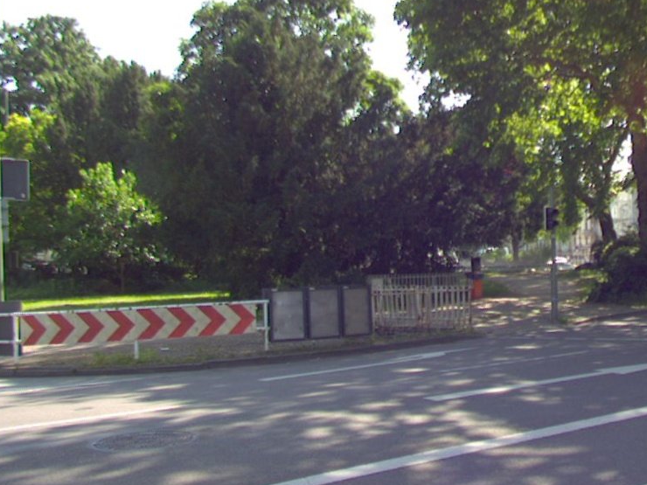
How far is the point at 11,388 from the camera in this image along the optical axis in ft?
43.0

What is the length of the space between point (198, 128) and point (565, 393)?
2013 centimetres

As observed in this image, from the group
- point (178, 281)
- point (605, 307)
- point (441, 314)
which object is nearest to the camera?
point (441, 314)

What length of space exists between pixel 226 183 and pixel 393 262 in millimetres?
6061

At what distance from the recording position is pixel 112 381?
13.6 m

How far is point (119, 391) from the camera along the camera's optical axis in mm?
11614

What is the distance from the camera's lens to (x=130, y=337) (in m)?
15.2

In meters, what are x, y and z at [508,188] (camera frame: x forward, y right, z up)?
(32.54, 7.02, 2.00)

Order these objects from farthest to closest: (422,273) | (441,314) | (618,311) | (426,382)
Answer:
(422,273) > (618,311) > (441,314) > (426,382)

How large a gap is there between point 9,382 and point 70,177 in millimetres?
35277

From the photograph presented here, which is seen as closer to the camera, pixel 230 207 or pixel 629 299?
pixel 629 299

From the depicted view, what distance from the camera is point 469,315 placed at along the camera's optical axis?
1825 centimetres

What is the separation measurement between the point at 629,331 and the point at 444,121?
1607 centimetres

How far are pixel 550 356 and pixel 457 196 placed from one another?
1627cm

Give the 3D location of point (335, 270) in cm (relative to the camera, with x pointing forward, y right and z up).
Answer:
(2734, 41, -84)

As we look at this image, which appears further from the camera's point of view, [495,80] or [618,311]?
[495,80]

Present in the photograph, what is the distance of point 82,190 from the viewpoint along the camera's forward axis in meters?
47.3

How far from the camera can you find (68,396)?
11.6 m

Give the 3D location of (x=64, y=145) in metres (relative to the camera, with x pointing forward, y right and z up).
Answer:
(47.67, -13.14, 4.85)

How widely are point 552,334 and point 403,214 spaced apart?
10650 millimetres

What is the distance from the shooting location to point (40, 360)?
16438 mm

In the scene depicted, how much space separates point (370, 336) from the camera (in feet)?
54.1

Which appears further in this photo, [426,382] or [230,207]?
[230,207]
